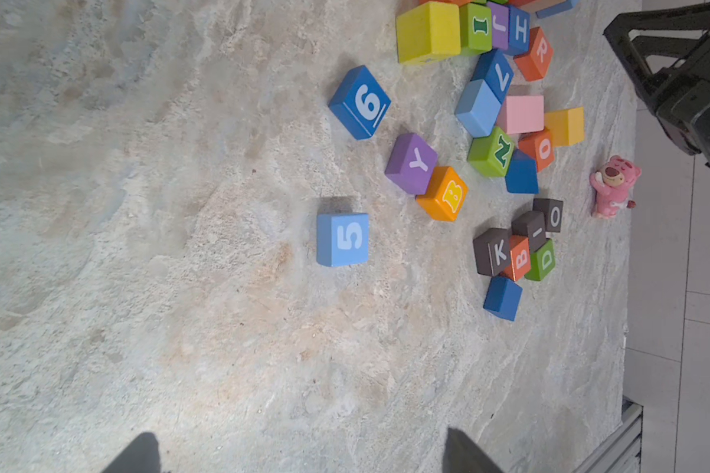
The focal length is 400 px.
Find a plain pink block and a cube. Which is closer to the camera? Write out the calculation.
Plain pink block: pixel (523, 108), depth ≈ 33.5 cm
Cube: pixel (413, 158), depth ≈ 26.6 cm
Depths: 26.6 < 33.5
Answer: cube
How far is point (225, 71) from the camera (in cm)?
20.4
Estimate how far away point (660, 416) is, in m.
0.598
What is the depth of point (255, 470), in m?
0.232
